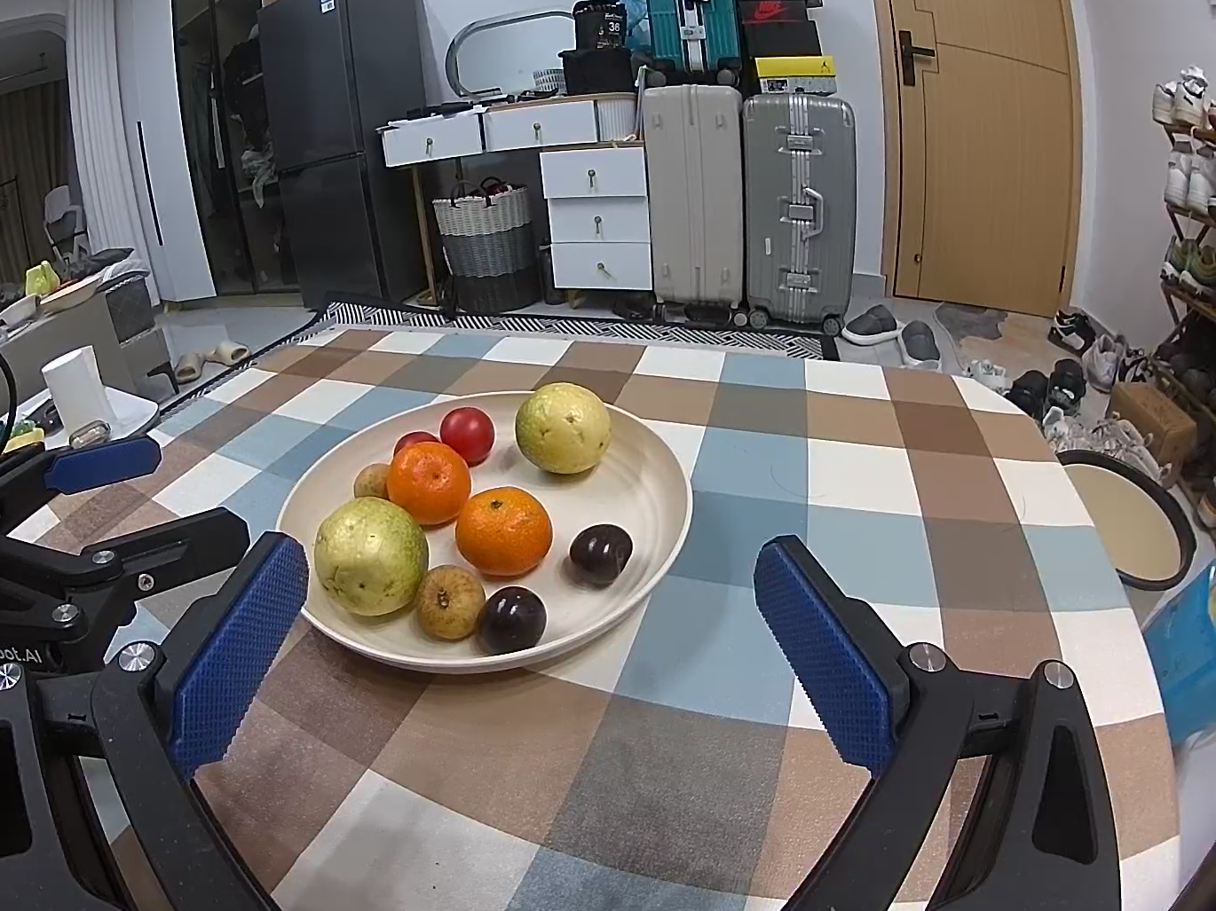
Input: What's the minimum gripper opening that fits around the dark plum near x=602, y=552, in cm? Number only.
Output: 2.8
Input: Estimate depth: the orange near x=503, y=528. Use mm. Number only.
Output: 235
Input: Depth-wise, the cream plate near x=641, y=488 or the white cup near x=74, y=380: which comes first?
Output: cream plate
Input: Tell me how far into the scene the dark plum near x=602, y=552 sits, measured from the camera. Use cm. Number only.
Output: 23.3
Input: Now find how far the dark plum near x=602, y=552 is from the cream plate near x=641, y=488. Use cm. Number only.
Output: 6.9
